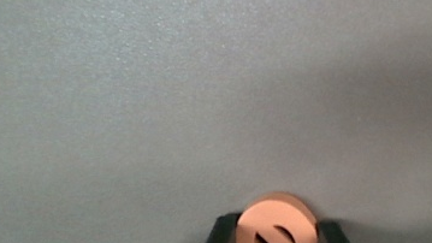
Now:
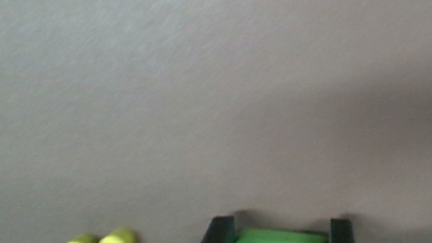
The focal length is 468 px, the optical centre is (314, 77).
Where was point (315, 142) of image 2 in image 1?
[407, 171]
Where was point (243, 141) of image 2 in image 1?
[329, 173]
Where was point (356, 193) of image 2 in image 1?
out of view
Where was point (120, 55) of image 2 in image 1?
[193, 88]
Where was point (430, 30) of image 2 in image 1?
out of view
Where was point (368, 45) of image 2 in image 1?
out of view
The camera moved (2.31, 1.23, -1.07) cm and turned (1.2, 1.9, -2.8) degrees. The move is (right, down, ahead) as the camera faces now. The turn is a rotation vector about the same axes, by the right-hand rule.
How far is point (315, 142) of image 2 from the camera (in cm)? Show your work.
In image 1: (407, 171)
Lens distortion: small
Corrected for the turn = (407, 171) rotated by (-1.2, -1.9, 2.8) degrees = (386, 185)
Disparity in x = 386 − 315 = 71 px
Pixels from centre = 386 − 314 = 72 px
Depth = (focal length × move right − pixels from centre × move ahead) / disparity = (468 × 2.31 − 72 × (-1.07)) / 71 = (1081.08 − (-77.04)) / 71 = 1158.12 / 71 = 16.3 cm
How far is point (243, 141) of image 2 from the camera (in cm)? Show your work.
In image 1: (329, 173)
Lens distortion: small
Corrected for the turn = (329, 173) rotated by (-1.2, -1.9, 2.8) degrees = (309, 183)
Disparity in x = 309 − 243 = 66 px
Pixels from centre = 309 − 314 = -5 px
Depth = (focal length × move right − pixels from centre × move ahead) / disparity = (468 × 2.31 − (-5) × (-1.07)) / 66 = (1081.08 − 5.35) / 66 = 1075.73 / 66 = 16.3 cm
